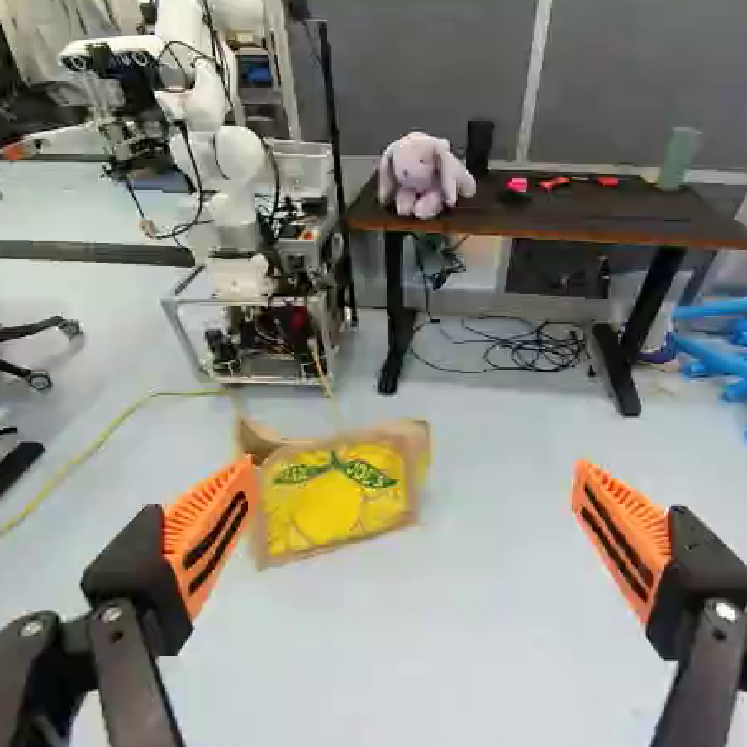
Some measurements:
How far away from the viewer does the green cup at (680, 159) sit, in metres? About 1.220 m from the camera.
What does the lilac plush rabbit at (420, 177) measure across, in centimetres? It measures about 23.8 cm.
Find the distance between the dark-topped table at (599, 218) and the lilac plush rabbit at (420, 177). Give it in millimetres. Close to 500 mm.
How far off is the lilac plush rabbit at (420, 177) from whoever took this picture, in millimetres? Close to 1002 mm.
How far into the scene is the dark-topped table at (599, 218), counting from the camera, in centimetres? 107.9 cm from the camera.
